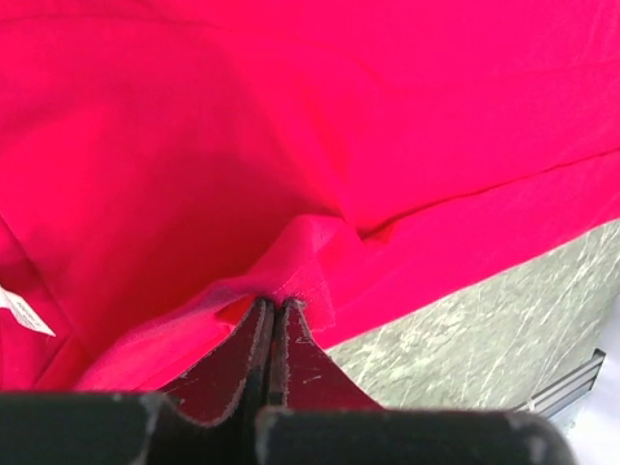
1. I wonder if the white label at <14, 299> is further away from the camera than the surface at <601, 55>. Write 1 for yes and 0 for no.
0
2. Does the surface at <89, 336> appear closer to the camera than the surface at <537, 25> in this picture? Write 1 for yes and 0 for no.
1
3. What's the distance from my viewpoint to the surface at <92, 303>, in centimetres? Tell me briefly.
Looks like 24.1 cm.
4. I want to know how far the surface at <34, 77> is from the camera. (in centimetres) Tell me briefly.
Maybe 18.8 cm.
